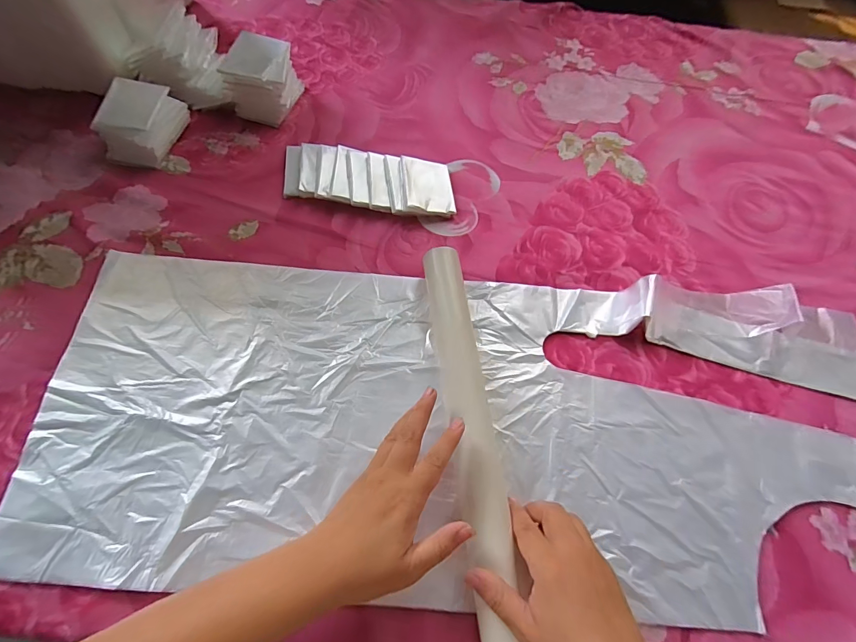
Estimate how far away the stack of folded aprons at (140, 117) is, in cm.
49.4
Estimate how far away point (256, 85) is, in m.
0.49
